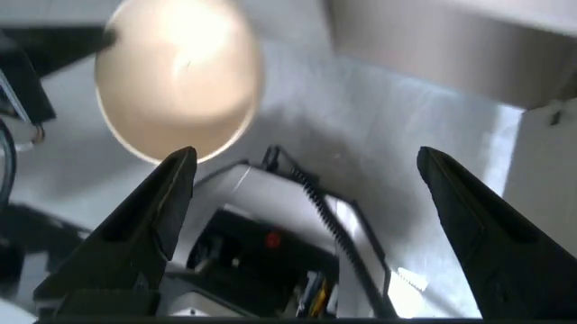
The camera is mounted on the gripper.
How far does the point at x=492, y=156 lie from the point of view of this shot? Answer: about 65.8 centimeters
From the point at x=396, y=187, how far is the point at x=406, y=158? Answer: about 7.5 centimeters
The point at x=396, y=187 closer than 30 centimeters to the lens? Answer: no
